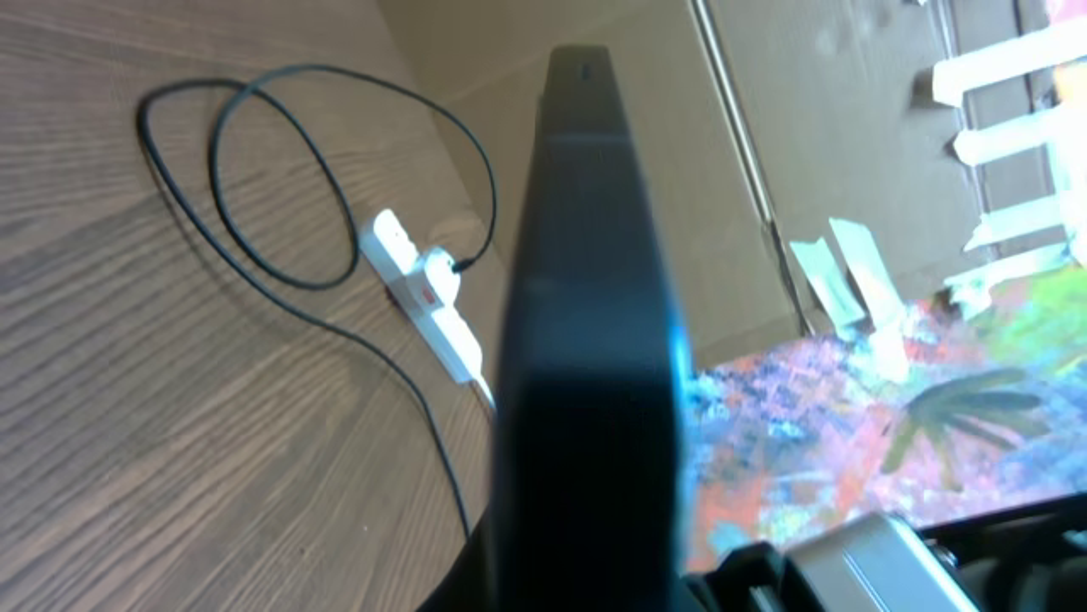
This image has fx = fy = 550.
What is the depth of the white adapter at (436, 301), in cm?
57.8
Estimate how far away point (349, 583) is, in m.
0.361
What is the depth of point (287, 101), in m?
0.507
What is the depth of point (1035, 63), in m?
0.773
